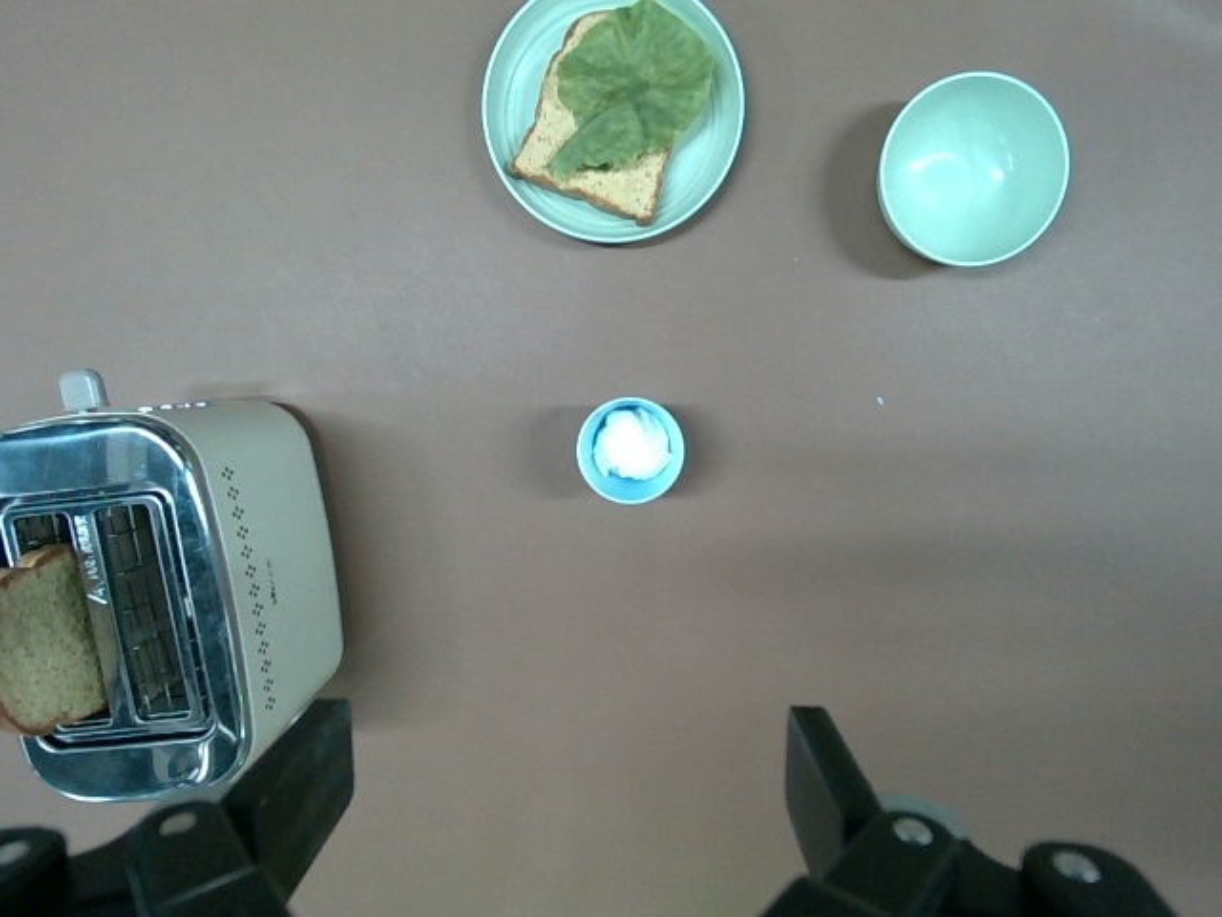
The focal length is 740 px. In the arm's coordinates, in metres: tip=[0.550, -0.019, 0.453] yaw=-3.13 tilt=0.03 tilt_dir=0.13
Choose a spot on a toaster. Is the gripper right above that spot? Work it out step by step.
Toaster: pixel (188, 507)
Going straight down, the gripper lands at: (619, 499)
Error right in the picture ~ -0.261 m
Error up in the picture ~ 0.016 m
Picture right, in the arm's axes = (cos(yaw), sin(yaw)) = (cos(-3.13), sin(-3.13)) = (-1.000, -0.012)
Picture up, in the arm's axes = (-sin(yaw), cos(yaw)) = (0.012, -1.000)
Move = error right * picture right + error up * picture up = -0.261 * (-1.000, -0.012) + 0.016 * (0.012, -1.000) = (0.261, -0.013) m
Goal = tip + move = (0.550, -0.019) + (0.261, -0.013) = (0.811, -0.032) m
Length of the move = sqrt(0.261**2 + (-0.013)**2) = 0.261 m
Lined up (within 0.02 m)? 0.261 >= 0.02, so no
